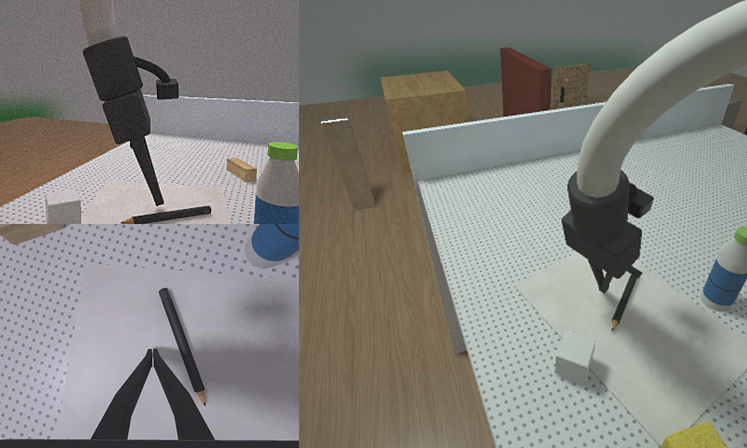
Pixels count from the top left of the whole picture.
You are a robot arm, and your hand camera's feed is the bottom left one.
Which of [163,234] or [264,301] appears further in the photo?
[163,234]

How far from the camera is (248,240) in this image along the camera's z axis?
178mm

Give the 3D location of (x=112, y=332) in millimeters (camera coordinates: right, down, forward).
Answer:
(-47, -5, 189)

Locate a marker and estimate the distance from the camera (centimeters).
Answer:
[183,344], 16.7 centimeters

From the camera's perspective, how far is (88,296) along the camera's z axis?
0.196 meters

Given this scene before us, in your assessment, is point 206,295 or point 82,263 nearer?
point 206,295

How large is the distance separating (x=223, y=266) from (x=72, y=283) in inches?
7.93

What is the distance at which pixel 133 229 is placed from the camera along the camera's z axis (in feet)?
0.657

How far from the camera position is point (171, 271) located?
0.188m

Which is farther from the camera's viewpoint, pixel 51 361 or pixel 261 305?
pixel 51 361

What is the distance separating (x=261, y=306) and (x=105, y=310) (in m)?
0.194

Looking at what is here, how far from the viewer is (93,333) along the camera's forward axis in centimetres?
19.1

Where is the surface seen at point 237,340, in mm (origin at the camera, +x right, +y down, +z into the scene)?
(105, 5, 175)

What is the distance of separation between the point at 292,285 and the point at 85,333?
262 mm

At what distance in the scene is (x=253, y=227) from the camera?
18.6 centimetres

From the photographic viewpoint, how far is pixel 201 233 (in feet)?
0.628

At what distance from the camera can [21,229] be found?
0.642ft

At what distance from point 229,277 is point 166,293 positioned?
8.2 centimetres
